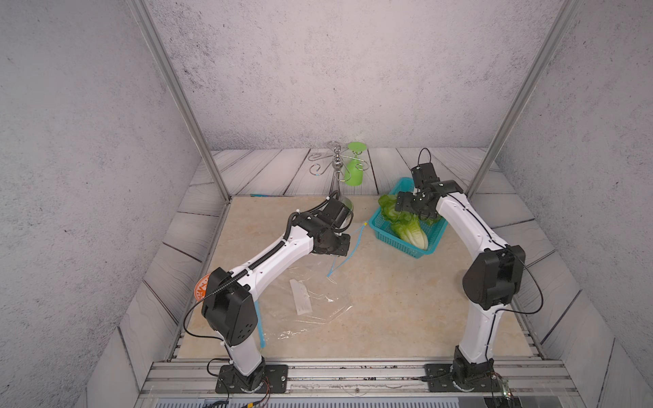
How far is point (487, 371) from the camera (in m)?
0.65
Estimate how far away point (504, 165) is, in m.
1.03
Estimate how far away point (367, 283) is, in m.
0.95
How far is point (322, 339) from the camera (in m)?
0.82
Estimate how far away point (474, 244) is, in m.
0.54
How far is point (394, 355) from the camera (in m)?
0.79
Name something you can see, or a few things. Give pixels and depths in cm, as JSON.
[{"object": "green plastic cup", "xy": [353, 171], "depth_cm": 108.3}, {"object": "aluminium rail frame front", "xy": [561, 389], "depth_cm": 72.6}]
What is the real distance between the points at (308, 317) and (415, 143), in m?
0.80
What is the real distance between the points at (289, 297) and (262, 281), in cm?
46.3
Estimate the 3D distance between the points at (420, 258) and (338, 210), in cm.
52.1
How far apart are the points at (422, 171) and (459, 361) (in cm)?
51.2
